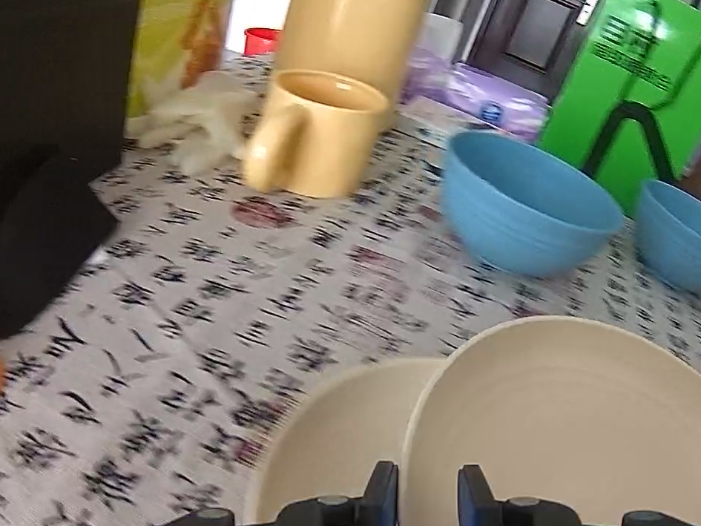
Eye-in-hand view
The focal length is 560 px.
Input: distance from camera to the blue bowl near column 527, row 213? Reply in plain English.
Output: Approximately 13.9 inches.
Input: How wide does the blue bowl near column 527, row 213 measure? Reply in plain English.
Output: I'd put it at 4.9 inches.
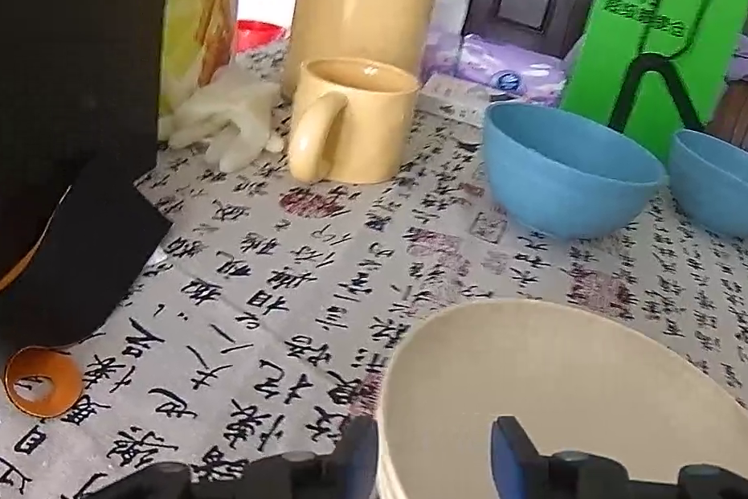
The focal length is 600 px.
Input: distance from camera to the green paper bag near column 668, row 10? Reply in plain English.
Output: Approximately 23.5 inches.
